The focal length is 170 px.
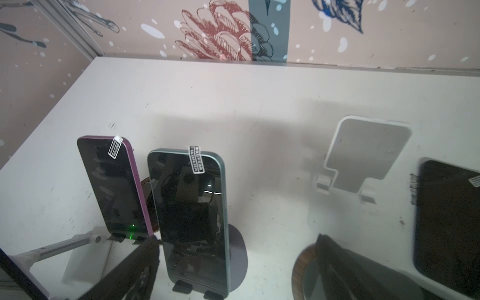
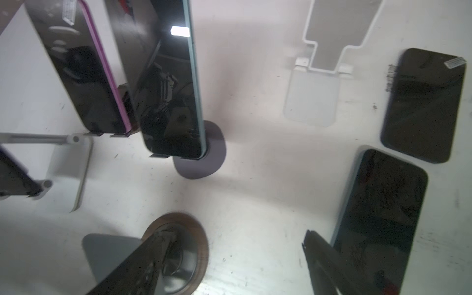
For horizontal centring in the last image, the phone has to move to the right.
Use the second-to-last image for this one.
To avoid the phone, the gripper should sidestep right.
